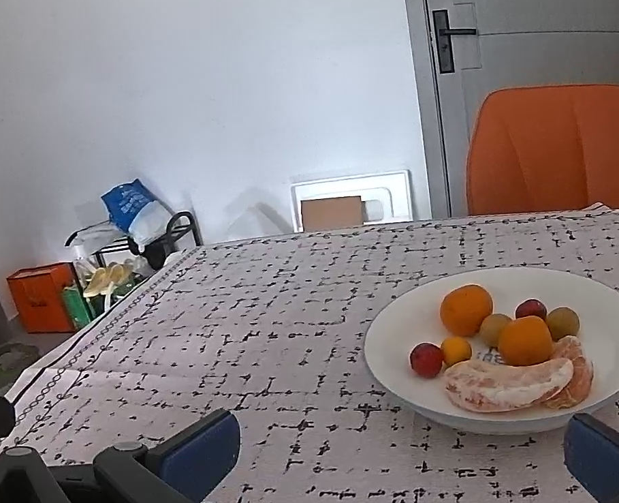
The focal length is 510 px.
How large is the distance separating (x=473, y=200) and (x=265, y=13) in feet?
4.476

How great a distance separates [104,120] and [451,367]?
219.3cm

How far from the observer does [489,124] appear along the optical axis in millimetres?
840

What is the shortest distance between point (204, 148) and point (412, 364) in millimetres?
1872

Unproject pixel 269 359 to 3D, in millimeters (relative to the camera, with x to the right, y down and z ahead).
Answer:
(-37, 93, 439)

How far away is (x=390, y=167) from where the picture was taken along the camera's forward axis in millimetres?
1890

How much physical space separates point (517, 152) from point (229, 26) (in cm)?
141.8

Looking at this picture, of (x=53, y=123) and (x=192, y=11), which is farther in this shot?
(x=53, y=123)

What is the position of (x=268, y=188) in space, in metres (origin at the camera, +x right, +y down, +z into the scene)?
(-0.169, -0.256, 2.063)

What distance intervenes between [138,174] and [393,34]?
4.091 ft

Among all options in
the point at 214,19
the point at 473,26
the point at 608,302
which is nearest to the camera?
the point at 608,302

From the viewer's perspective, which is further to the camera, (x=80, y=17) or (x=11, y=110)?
(x=11, y=110)

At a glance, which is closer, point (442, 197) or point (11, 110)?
point (442, 197)

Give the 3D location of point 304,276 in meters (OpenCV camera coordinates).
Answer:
(-0.006, 0.028, 0.589)

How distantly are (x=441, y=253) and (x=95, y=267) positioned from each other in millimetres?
2090

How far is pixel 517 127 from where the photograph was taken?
0.838 meters

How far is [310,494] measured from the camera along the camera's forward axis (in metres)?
0.279

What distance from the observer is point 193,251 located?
2.582 ft

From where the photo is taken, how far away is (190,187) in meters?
2.160

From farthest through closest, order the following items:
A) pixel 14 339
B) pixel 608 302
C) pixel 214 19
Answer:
pixel 14 339
pixel 214 19
pixel 608 302

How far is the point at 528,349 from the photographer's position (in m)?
0.319

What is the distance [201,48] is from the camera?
1914 millimetres

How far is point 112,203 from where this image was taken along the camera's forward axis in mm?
2016
